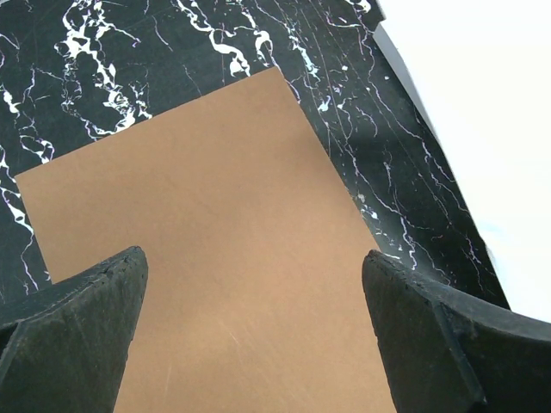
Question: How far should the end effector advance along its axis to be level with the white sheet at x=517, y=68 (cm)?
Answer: approximately 31.6 centimeters

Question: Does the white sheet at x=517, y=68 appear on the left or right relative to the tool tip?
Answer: right

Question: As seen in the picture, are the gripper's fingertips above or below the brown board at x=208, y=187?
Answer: below

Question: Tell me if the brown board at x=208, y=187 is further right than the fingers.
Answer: nope

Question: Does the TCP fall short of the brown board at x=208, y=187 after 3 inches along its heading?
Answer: yep

